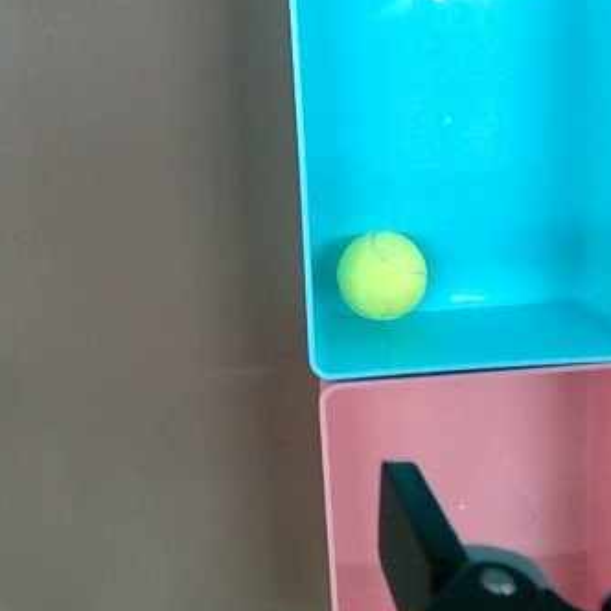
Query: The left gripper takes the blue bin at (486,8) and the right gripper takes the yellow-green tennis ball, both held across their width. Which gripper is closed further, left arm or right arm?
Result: Right arm
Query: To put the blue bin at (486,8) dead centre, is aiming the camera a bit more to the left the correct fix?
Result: No
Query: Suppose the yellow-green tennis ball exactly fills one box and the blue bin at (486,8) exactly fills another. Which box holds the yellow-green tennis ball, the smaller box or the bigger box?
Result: The smaller box
